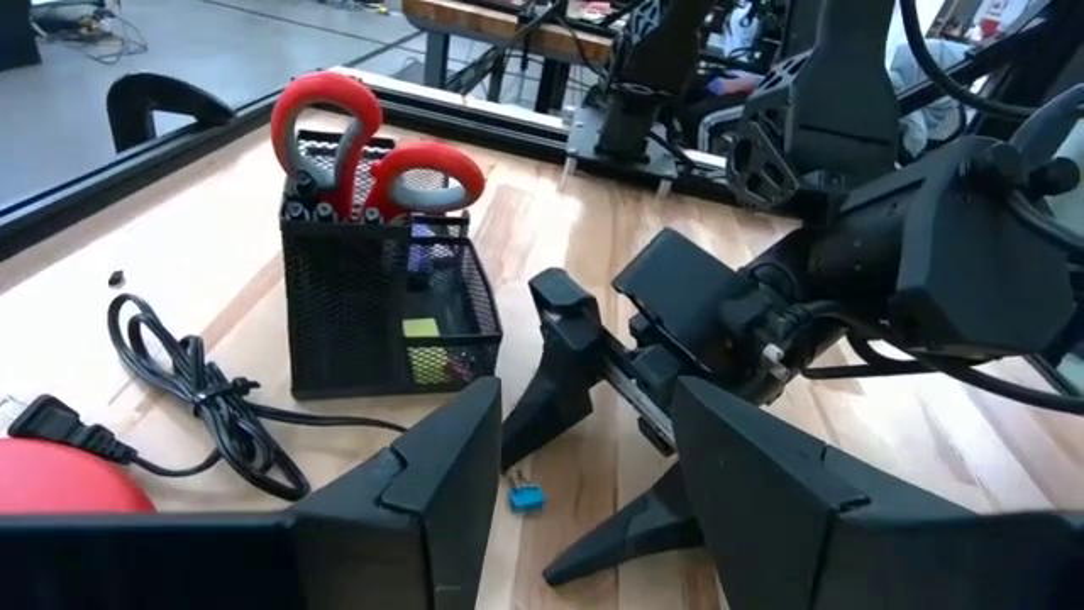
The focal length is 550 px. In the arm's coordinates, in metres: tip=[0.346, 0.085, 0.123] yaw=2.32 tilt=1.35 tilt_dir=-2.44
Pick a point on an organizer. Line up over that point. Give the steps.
Organizer: at (393, 321)
Going straight down, the gripper lands: below the image
Error right in the image ≈ -0.067 m
Error up in the image ≈ 0.135 m
Image right, in the arm's axes = (cos(yaw), sin(yaw)) = (cos(2.32), sin(2.32)) = (-0.681, 0.732)
Image up, in the arm's axes = (-sin(yaw), cos(yaw)) = (-0.732, -0.681)
Move = error right * image right + error up * image up = -0.067 * (-0.681, 0.732) + 0.135 * (-0.732, -0.681) = (-0.053, -0.141) m
Goal = tip + move = (0.346, 0.085) + (-0.053, -0.141) = (0.293, -0.056) m
Distance to move = sqrt((-0.053)^2 + (-0.141)^2) = 0.151 m
Already lined up (within 0.02 m)? 0.151 >= 0.02, so no
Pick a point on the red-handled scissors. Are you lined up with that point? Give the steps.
Red-handled scissors: at (336, 90)
Going straight down, the gripper lands: below the image
Error right in the image ≈ -0.086 m
Error up in the image ≈ 0.114 m
Image right, in the arm's axes = (cos(yaw), sin(yaw)) = (cos(2.32), sin(2.32)) = (-0.681, 0.732)
Image up, in the arm's axes = (-sin(yaw), cos(yaw)) = (-0.732, -0.681)
Move = error right * image right + error up * image up = -0.086 * (-0.681, 0.732) + 0.114 * (-0.732, -0.681) = (-0.025, -0.141) m
Goal = tip + move = (0.346, 0.085) + (-0.025, -0.141) = (0.321, -0.056) m
Distance to move = sqrt((-0.025)^2 + (-0.141)^2) = 0.143 m
Lined up (within 0.02 m)? 0.143 >= 0.02, so no
